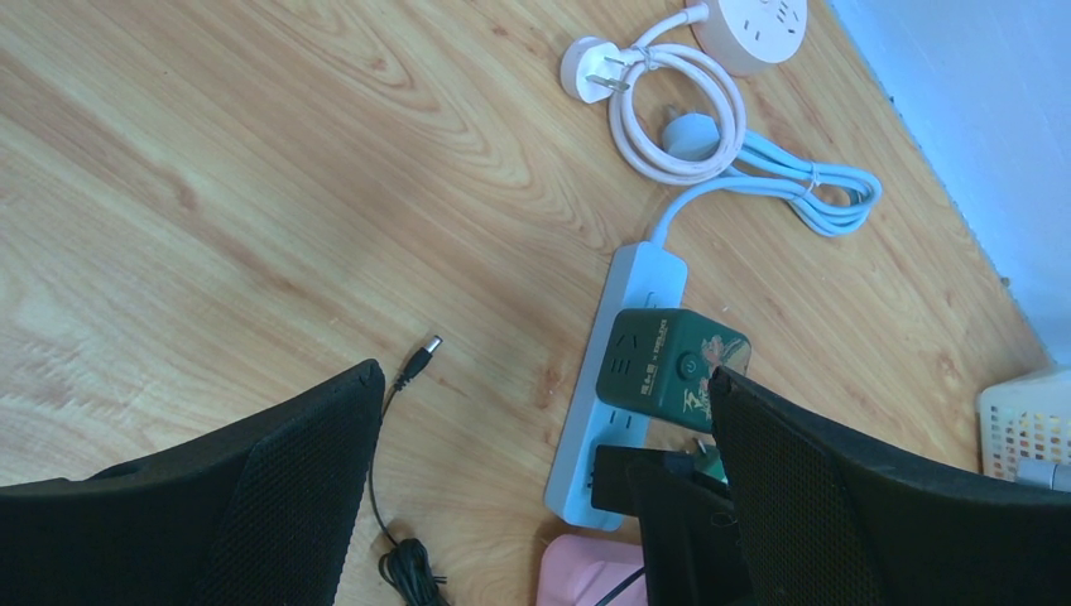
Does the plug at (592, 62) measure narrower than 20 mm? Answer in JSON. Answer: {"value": false}
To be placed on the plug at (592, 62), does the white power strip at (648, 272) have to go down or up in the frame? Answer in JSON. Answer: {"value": "up"}
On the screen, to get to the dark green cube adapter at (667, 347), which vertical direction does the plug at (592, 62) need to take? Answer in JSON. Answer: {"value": "down"}
